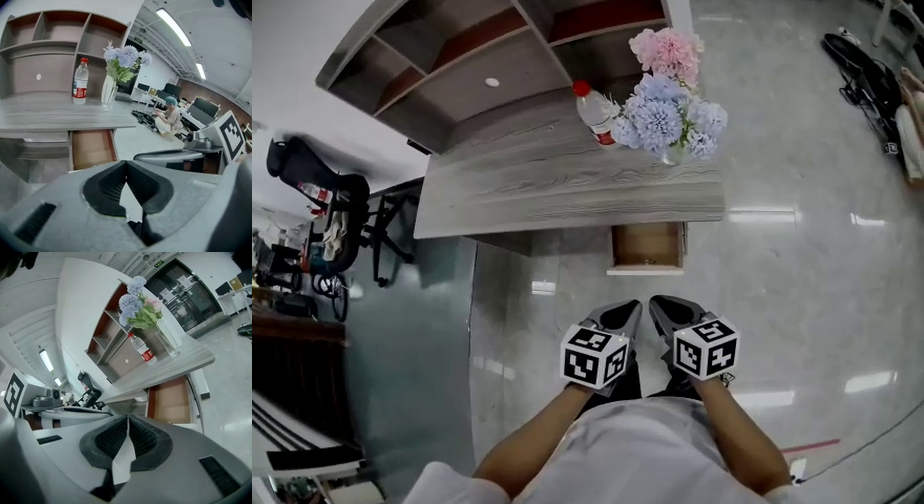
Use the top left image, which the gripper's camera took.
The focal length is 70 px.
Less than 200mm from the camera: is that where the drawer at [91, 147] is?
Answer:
No
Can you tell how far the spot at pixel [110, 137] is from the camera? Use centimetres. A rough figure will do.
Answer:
About 36cm from the camera.
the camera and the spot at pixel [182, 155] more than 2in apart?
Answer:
Yes
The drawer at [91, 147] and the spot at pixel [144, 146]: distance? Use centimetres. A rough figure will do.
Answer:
Roughly 115cm in a straight line.
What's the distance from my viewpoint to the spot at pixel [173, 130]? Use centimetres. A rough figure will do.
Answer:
205cm from the camera.
